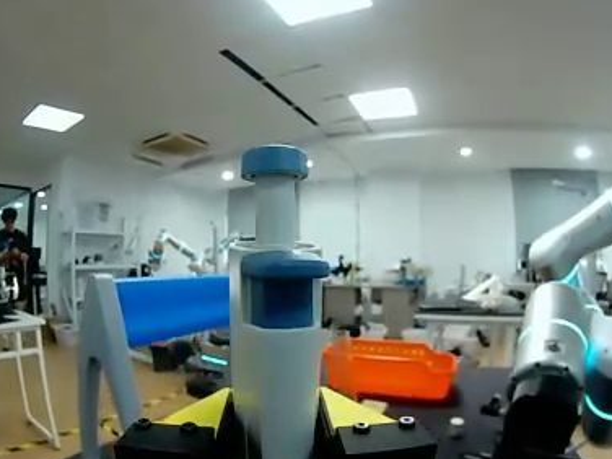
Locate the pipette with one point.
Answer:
(275,410)

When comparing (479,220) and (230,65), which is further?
(479,220)

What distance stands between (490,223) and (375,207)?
1.93 meters

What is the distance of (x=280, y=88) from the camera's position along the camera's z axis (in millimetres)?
3049

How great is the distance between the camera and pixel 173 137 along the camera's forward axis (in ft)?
13.18

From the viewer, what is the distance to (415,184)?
17.524ft

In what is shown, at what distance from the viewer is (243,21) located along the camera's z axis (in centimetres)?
204.2

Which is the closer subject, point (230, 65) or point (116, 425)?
point (116, 425)

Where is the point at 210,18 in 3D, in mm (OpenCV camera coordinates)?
(-595, -1442, 1957)

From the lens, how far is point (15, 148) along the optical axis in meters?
3.44

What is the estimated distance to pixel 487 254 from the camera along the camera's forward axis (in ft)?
16.10

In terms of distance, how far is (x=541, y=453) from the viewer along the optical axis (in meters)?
0.20

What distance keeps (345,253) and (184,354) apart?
4182 mm

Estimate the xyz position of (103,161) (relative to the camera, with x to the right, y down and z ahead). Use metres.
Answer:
(-3.008, -1.090, 4.506)

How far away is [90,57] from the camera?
82.86 inches

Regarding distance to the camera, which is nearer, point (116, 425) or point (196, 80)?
point (116, 425)

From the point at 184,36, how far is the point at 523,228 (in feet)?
17.09

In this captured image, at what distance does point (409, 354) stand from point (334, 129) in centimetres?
363.2
